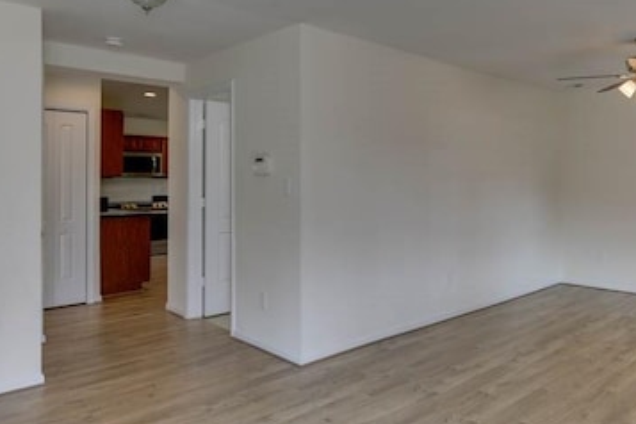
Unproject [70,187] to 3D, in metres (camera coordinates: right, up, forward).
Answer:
(-2.54, 0.28, 6.07)

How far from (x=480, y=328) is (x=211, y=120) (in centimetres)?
326

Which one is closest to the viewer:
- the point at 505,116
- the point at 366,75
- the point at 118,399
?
the point at 118,399

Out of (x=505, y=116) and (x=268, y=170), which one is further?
(x=505, y=116)

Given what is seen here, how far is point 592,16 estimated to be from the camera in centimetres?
327

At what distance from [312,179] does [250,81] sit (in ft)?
3.49

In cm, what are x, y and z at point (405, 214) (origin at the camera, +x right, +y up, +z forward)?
(78, -2, 460)

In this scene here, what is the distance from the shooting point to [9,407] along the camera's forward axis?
356 centimetres

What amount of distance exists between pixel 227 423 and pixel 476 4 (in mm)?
2877

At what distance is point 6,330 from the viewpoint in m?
3.76

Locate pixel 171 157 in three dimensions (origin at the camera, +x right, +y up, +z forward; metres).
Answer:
(-1.44, 0.57, 5.67)

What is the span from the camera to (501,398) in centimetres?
325

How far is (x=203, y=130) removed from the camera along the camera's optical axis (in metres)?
5.42

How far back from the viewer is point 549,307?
211 inches

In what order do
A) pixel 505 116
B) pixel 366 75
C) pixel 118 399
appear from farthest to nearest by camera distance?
pixel 505 116 → pixel 366 75 → pixel 118 399

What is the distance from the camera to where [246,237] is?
4.52 metres

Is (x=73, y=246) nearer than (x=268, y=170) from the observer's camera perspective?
No

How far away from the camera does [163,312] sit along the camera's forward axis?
19.0 feet

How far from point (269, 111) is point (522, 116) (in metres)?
3.15

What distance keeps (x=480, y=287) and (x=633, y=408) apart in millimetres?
2433

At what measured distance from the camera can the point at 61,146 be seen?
236 inches

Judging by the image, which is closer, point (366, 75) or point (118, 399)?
point (118, 399)

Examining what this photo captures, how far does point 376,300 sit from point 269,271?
912 mm
